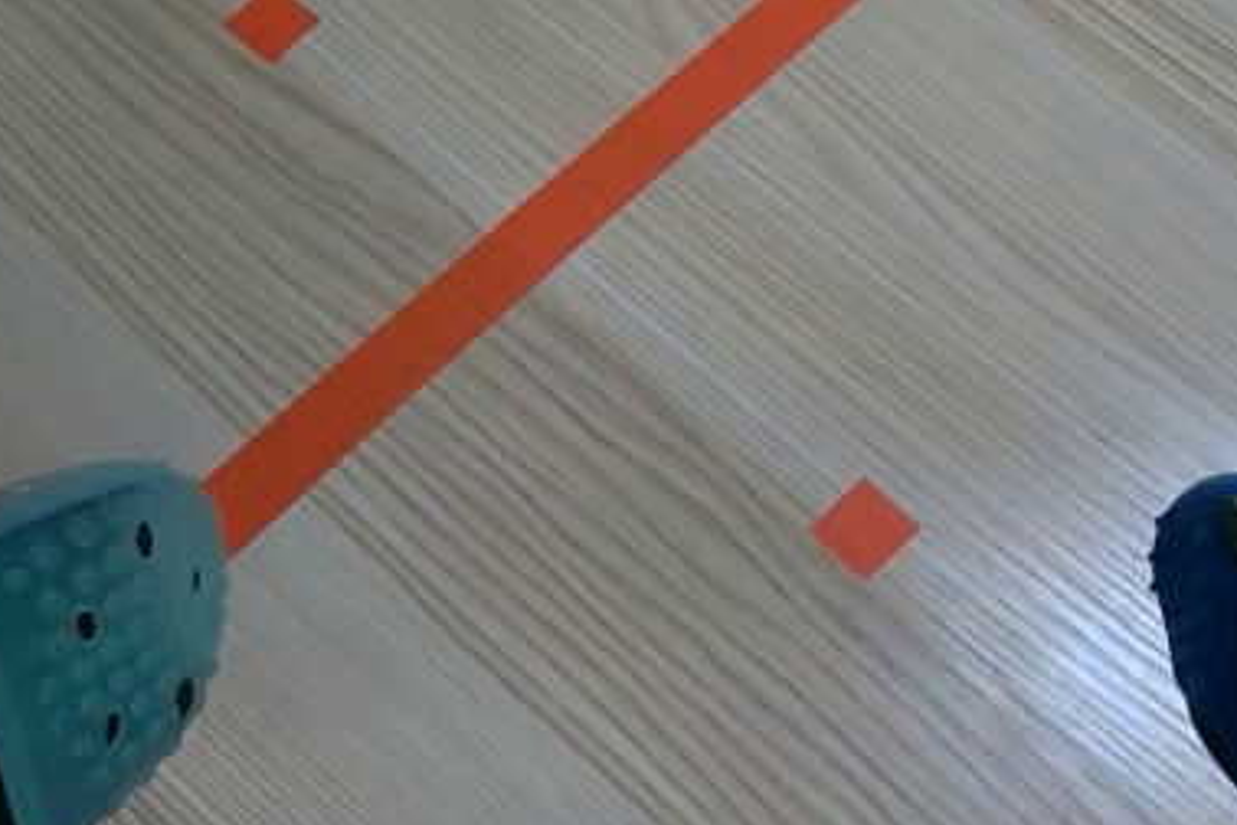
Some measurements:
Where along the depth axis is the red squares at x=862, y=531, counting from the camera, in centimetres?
31.5 centimetres

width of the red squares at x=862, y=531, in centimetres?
2.0 centimetres

